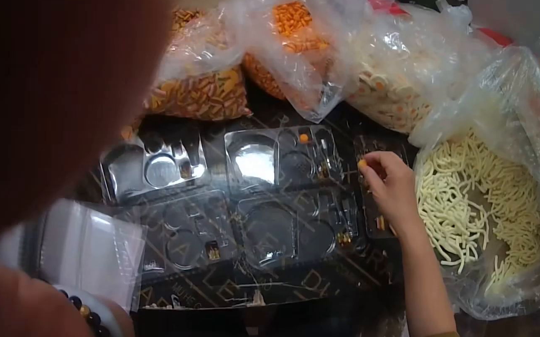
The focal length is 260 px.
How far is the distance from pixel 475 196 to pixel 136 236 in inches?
28.12

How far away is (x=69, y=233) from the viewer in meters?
0.349

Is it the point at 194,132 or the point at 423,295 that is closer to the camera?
the point at 423,295

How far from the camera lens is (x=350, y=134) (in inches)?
19.41

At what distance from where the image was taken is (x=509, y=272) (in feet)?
1.235

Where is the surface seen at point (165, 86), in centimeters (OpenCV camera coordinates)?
(-16.0, -12.9, 35.8)

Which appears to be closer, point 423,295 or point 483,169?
point 423,295

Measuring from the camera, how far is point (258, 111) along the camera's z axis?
0.504 m

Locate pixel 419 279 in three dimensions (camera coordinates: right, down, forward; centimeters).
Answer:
(21.1, 15.3, 29.2)

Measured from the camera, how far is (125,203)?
389mm

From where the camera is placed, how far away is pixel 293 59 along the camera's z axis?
37.4 centimetres

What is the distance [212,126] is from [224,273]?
0.863ft

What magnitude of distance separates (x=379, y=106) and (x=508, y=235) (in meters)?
0.460

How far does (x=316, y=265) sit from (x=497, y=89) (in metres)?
0.466

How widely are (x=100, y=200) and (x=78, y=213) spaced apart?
0.059 meters

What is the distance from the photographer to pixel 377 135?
0.500 meters

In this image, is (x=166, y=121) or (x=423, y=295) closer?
(x=423, y=295)

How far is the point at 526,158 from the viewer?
0.902ft

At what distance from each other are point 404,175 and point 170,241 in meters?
0.366

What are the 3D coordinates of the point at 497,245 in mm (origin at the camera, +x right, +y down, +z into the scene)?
(555, 170, 418)

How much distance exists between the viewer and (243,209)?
41.1 cm
